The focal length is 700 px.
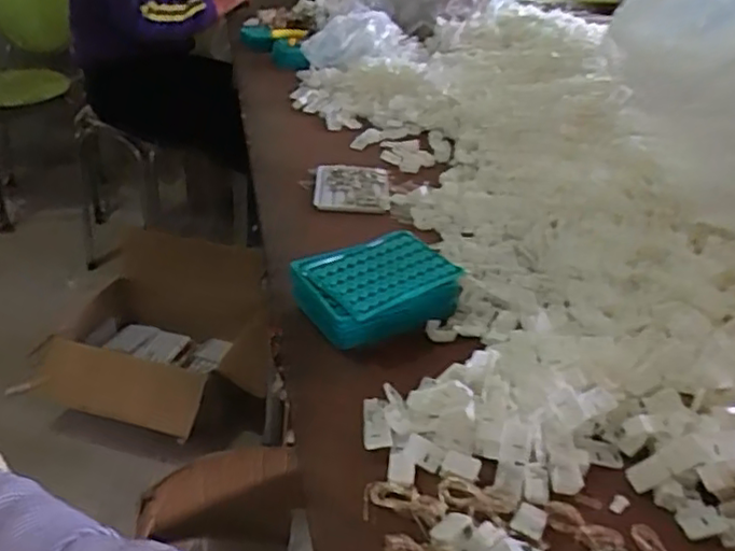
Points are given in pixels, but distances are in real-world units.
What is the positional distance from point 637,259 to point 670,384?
20.0 cm

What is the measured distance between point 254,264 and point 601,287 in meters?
1.13

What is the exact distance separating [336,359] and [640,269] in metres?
0.32

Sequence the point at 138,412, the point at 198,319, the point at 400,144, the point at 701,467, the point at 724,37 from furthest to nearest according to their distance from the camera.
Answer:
the point at 198,319, the point at 138,412, the point at 400,144, the point at 724,37, the point at 701,467

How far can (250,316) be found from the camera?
1770 mm

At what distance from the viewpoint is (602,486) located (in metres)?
0.51

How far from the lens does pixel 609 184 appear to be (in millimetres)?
796

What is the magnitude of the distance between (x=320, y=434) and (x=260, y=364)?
4.264 ft

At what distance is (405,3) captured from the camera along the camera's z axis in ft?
5.79

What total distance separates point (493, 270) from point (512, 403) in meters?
0.24

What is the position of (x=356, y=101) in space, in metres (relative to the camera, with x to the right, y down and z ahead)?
(-0.021, -0.312, 1.250)

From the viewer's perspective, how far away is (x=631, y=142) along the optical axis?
0.84 meters

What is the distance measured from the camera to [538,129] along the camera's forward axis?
101.0 centimetres

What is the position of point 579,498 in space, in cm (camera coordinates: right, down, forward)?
(14.7, 15.6, 48.9)

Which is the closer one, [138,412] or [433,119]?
[433,119]

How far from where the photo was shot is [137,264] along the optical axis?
1.93 meters

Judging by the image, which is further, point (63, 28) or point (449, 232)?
point (63, 28)

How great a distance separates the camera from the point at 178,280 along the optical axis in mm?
1873

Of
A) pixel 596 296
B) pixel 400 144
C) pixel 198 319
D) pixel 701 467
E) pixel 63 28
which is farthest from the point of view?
pixel 63 28

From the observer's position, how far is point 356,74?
4.321 ft

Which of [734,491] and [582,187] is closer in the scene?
[734,491]

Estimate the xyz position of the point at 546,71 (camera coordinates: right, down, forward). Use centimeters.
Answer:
(33.3, -38.0, 131.1)

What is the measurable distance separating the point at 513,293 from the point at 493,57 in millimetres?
995
